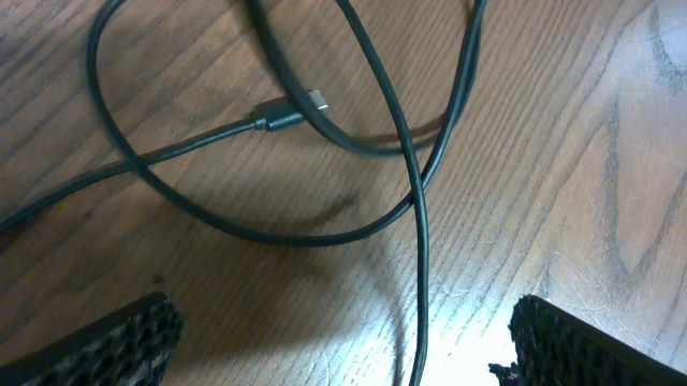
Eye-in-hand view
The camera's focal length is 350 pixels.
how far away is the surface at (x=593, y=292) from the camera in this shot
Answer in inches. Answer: 7.3 in.
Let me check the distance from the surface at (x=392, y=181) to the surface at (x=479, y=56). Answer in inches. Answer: 3.7 in.
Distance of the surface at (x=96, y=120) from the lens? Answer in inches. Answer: 6.1 in.
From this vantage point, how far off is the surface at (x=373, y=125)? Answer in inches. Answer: 7.1 in.
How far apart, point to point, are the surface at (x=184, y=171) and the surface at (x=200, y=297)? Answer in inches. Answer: 2.2 in.
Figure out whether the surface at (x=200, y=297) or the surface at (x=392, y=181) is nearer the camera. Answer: The surface at (x=200, y=297).
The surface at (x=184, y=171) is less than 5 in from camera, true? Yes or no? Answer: No.
